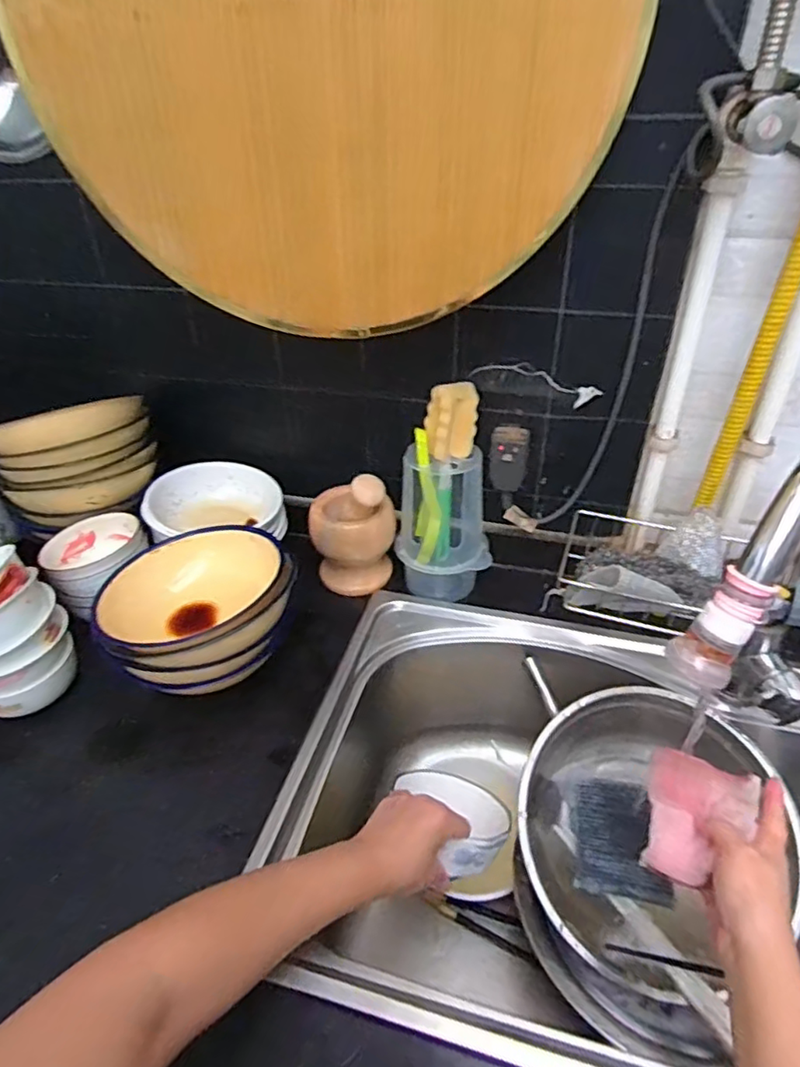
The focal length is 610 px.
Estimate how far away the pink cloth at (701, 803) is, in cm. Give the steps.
Endpoints: (693, 756), (694, 889)
Real span: about 10.8 cm
Apparent span = sqrt((694 - 693)^2 + (889 - 756)^2) = 133 px
Distance from the camera = focal length * real span / apparent span = 610 * 10.8 / 133 = 49.5 cm
